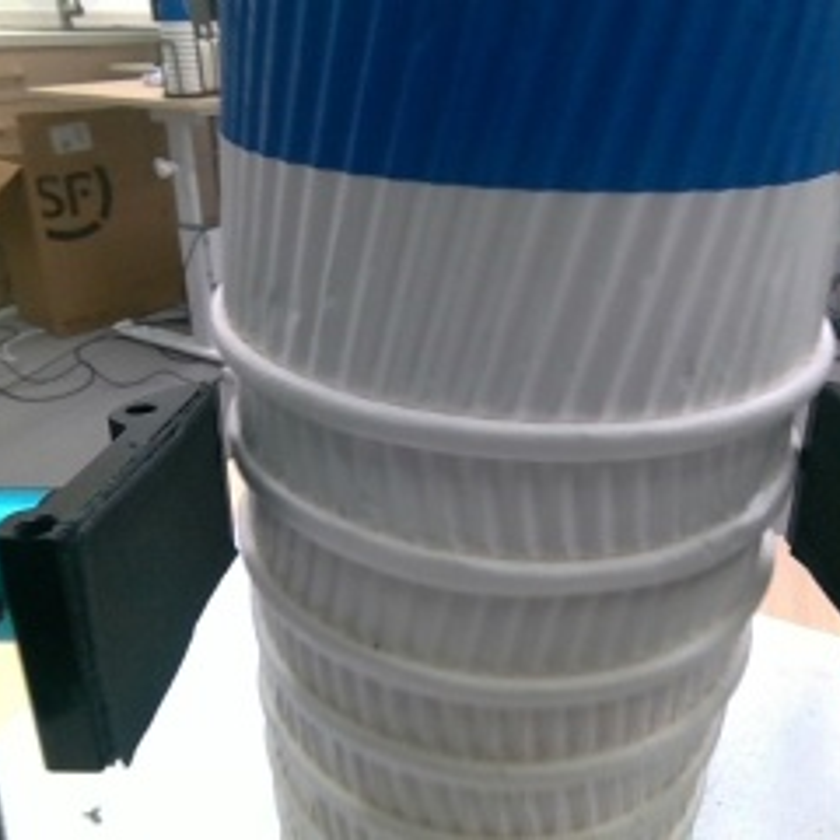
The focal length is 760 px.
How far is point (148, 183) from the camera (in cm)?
234.9
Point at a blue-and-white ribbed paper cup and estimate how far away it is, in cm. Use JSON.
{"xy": [533, 180], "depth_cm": 5.4}
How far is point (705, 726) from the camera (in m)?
0.090
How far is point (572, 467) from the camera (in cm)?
6.4
